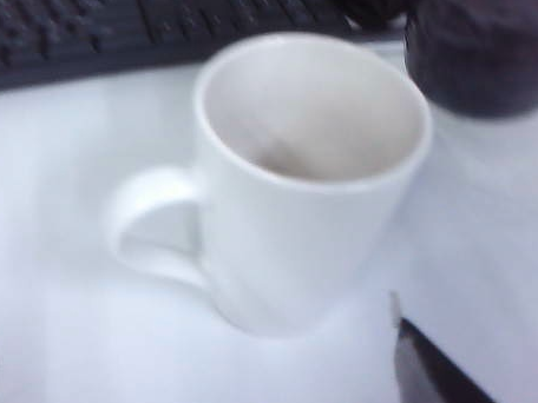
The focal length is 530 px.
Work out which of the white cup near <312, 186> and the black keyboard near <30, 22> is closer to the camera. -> white cup
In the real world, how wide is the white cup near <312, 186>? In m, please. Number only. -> 0.077
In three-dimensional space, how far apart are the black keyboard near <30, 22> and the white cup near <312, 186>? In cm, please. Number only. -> 29.5
